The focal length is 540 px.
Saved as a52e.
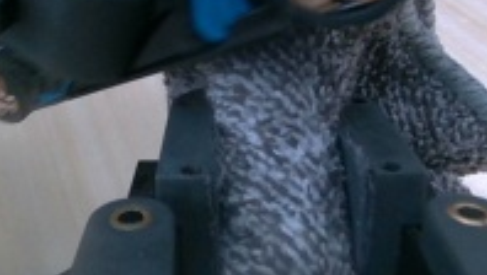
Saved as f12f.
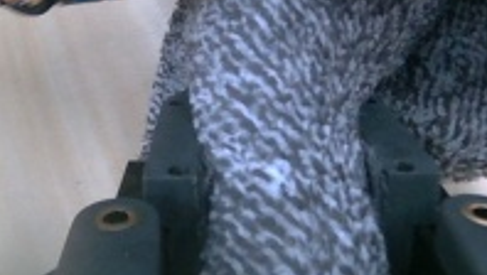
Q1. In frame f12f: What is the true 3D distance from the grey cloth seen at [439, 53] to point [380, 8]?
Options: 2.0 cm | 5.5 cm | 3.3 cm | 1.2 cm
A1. 3.3 cm

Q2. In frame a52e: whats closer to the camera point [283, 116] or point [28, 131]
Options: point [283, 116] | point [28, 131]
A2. point [283, 116]

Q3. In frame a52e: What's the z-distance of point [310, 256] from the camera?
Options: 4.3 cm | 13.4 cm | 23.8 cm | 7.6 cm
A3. 7.6 cm

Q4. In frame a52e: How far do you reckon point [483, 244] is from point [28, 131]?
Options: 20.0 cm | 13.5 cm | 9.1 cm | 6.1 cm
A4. 20.0 cm

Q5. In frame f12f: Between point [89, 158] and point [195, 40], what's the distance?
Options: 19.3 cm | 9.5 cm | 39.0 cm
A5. 9.5 cm

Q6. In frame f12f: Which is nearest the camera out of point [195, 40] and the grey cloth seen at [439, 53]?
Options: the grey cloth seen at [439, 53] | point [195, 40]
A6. point [195, 40]

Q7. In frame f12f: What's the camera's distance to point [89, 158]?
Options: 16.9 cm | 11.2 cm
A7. 16.9 cm

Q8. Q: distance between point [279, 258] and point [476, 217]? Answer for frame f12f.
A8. 2.6 cm

